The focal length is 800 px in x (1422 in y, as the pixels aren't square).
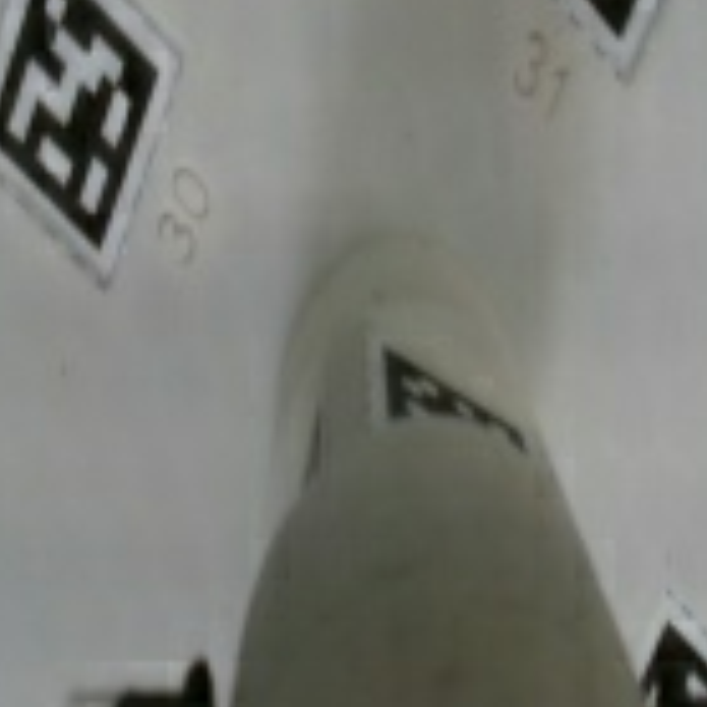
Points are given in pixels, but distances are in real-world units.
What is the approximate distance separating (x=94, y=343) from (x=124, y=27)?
0.100 feet

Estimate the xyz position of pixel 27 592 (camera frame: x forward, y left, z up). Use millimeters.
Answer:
(144, 57, -24)

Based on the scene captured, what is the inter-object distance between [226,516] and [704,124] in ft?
0.298

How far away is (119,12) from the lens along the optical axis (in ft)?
0.424

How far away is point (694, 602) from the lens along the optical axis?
149 millimetres

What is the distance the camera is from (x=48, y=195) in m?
0.133

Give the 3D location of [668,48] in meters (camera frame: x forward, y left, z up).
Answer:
(0.132, -0.053, 0.029)

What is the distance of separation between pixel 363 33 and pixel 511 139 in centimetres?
2.7

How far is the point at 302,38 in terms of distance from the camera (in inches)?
5.15

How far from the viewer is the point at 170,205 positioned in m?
0.135

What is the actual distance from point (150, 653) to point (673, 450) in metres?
0.097

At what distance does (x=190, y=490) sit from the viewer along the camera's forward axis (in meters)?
0.143

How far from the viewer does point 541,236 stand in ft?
0.449

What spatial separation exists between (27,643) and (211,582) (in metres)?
0.033

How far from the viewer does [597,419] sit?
14.3 cm

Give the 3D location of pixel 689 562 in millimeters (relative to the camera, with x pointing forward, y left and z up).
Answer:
(147, -62, -22)

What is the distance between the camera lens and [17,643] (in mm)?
146

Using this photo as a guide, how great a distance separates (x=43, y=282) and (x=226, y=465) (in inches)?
1.37
